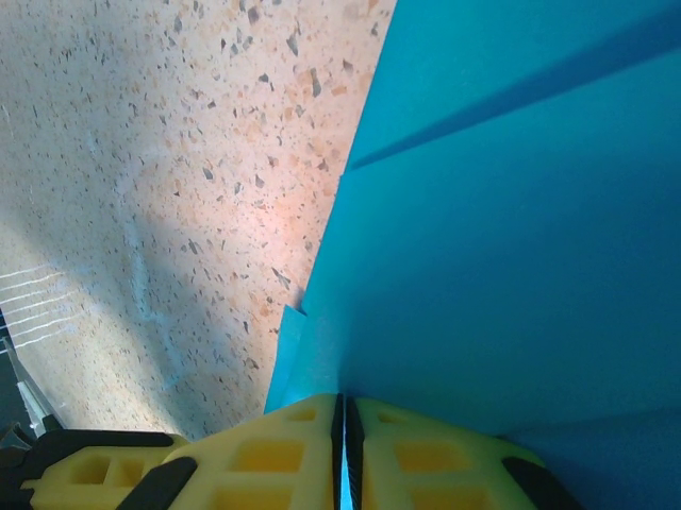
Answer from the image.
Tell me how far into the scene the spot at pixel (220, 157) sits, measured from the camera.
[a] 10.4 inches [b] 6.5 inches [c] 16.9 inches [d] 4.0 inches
d
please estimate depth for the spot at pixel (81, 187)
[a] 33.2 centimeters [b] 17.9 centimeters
b
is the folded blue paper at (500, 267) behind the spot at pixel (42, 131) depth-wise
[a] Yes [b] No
b
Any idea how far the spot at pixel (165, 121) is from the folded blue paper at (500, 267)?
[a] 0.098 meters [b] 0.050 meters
a
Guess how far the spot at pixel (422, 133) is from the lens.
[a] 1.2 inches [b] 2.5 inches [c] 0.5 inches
b
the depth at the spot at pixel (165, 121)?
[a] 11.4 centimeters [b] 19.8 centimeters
a
